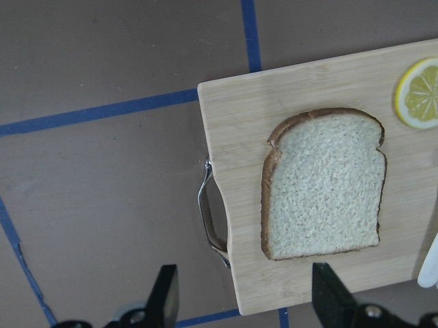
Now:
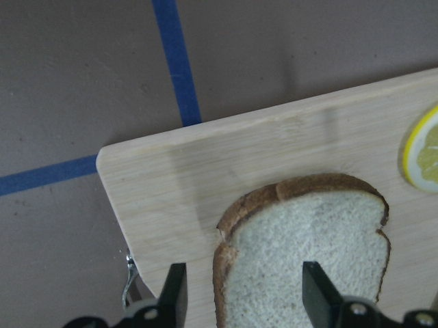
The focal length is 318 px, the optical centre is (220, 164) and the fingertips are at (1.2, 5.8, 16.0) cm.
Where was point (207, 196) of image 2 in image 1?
[263, 117]
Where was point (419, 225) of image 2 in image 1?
[410, 157]
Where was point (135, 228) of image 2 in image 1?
[216, 136]
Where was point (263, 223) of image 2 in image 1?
[299, 135]
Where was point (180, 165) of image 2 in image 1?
[248, 93]
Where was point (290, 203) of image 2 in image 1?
[317, 121]
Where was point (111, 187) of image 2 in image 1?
[205, 105]
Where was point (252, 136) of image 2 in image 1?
[294, 76]
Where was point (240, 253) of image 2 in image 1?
[283, 155]
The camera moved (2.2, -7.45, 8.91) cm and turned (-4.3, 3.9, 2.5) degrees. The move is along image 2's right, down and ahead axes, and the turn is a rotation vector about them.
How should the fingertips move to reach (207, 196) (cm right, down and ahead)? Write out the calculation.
Match in image 1: (263, 117)
Lens distortion: small
Without the rotation = (263, 117) rotated by (4.3, -3.9, -2.5) degrees = (239, 91)
Parallax in y = 91 - 196 = -105 px
Pixels from centre = 91 - 164 = -73 px
Depth = (focal length * move down - pixels from centre * move ahead) / parallax = (318 * (-7.45) - (-73) * 8.91) / (-105) = (-2369.1 - (-650.43)) / (-105) = -1718.67 / (-105) = 16.4 cm
Right of the camera = (x - centre x) * depth / focal length = (207 - 220) * 16.4 / 318 = -0.7 cm
Down from the camera = (y - centre y) * depth / focal length = (196 - 164) * 16.4 / 318 = 1.7 cm
Offset = (right, down, depth) - fingertips = (-0.7, 1.7, 16.4) - (1.2, 5.8, 16.0) = (-1.9, -4.1, 0.4) cm
Between the fingers? no
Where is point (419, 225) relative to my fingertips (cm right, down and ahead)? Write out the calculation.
Match in image 1: (410, 157)
Lens distortion: small
Without the rotation = (410, 157) rotated by (4.3, -3.9, -2.5) degrees = (382, 126)
Parallax in y = 126 - 225 = -99 px
Pixels from centre = 126 - 164 = -38 px
Depth = (focal length * move down - pixels from centre * move ahead) / parallax = (318 * (-7.45) - (-38) * 8.91) / (-99) = (-2369.1 - (-338.58)) / (-99) = -2030.52 / (-99) = 20.5 cm
Right of the camera = (x - centre x) * depth / focal length = (419 - 220) * 20.5 / 318 = 12.8 cm
Down from the camera = (y - centre y) * depth / focal length = (225 - 164) * 20.5 / 318 = 3.9 cm
Offset = (right, down, depth) - fingertips = (12.8, 3.9, 20.5) - (1.2, 5.8, 16.0) = (11.6, -1.9, 4.5) cm
Between the fingers? no
